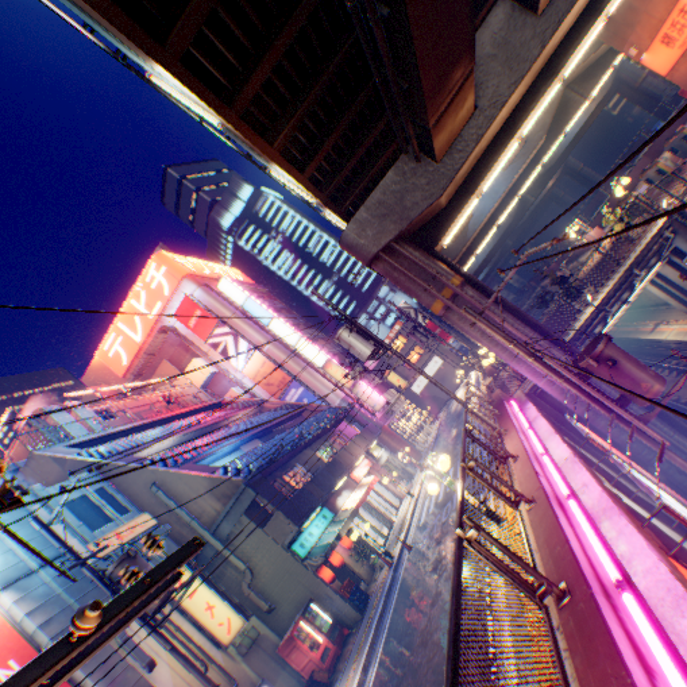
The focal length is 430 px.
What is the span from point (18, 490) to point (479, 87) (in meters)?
16.4

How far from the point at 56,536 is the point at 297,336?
31195mm

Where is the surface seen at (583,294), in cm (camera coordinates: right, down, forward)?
(1034, -207, 1779)

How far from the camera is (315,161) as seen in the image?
11.4 metres

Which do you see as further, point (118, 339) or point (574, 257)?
point (118, 339)

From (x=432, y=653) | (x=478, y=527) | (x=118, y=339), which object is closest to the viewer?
(x=478, y=527)

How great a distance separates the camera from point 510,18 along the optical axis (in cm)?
1399

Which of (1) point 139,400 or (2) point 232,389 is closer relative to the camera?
(1) point 139,400

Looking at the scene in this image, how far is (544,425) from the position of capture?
1160 cm

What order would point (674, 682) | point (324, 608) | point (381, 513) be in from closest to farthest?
point (674, 682)
point (324, 608)
point (381, 513)

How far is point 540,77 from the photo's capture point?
15065 millimetres

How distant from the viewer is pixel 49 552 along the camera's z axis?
14320 mm

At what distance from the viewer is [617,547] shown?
5374 mm

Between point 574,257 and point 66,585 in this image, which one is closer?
point 66,585

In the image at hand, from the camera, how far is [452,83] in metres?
11.6

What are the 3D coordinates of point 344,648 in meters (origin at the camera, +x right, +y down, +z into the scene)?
(0.10, 11.77, 16.40)

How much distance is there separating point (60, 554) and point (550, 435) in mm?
15481

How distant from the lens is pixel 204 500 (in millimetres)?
19498

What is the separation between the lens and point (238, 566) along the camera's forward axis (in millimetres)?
18844

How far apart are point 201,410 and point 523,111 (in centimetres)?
3065

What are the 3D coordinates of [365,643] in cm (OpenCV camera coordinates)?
(77, 1009, 1426)

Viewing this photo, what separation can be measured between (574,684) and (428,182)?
45.7 ft

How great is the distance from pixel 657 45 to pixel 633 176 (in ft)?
34.8
